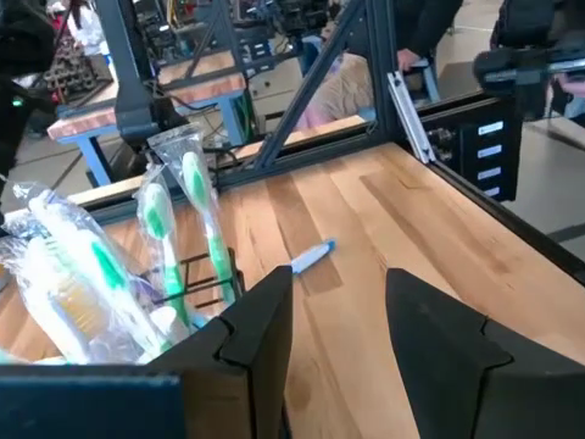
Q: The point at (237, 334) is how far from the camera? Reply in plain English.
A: The camera is separated from the point at (237, 334) by 6.8cm.
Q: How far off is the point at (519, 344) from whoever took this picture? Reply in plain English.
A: From where the picture was taken, the point at (519, 344) is about 6.3cm away.
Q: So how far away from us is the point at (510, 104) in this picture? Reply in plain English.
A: The estimated depth of the point at (510, 104) from the camera is 65.2cm.
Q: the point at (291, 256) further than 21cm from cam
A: yes
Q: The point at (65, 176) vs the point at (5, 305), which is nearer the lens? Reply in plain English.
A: In the comparison between the point at (65, 176) and the point at (5, 305), the closer to the camera is the point at (5, 305).
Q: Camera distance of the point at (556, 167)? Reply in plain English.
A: The picture puts the point at (556, 167) at a depth of 203.2cm.
